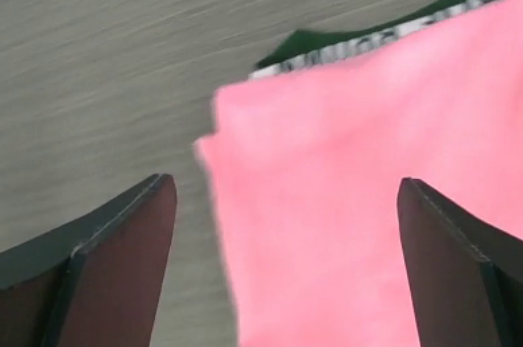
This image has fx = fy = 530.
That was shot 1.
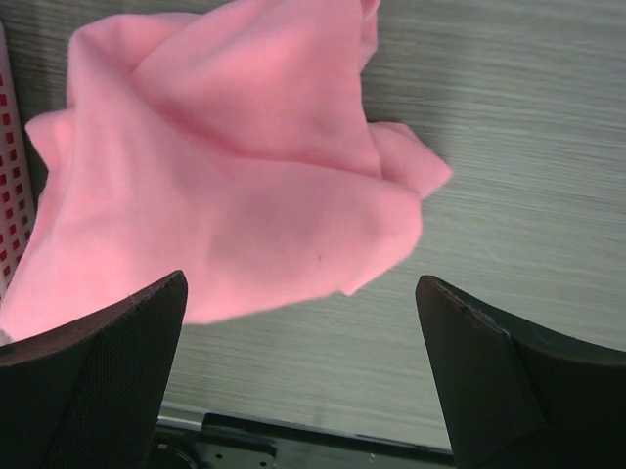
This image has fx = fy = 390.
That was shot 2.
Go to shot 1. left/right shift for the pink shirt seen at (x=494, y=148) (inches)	4.4 right
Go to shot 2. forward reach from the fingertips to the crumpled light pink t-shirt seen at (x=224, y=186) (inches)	2.1
